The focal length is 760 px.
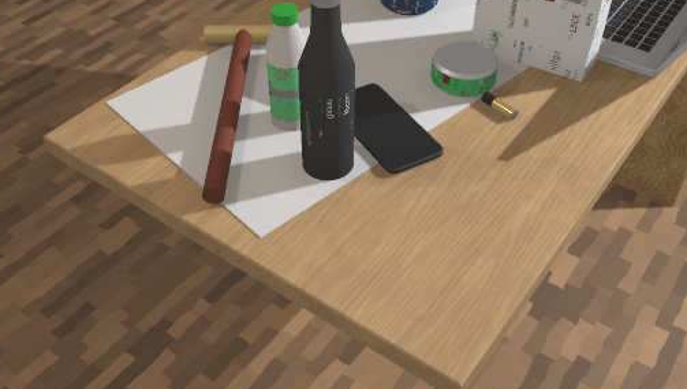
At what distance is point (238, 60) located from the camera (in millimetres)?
998

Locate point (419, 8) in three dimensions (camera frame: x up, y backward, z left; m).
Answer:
(0.275, -1.117, -0.113)

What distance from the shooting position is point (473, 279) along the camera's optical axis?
767 millimetres

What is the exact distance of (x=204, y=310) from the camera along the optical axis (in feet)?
5.086

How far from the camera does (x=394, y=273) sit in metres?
0.771

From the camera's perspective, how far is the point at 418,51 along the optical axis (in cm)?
106.0

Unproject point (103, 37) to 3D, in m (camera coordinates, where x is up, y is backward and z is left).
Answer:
(0.479, -2.288, 0.733)

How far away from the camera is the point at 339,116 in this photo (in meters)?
0.808

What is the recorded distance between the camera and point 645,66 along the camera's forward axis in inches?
39.83

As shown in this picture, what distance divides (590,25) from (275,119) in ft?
1.346

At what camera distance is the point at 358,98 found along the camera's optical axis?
0.966 meters

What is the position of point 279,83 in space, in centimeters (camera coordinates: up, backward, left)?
(12.9, -88.4, 7.5)

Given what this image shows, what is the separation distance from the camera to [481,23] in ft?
3.385
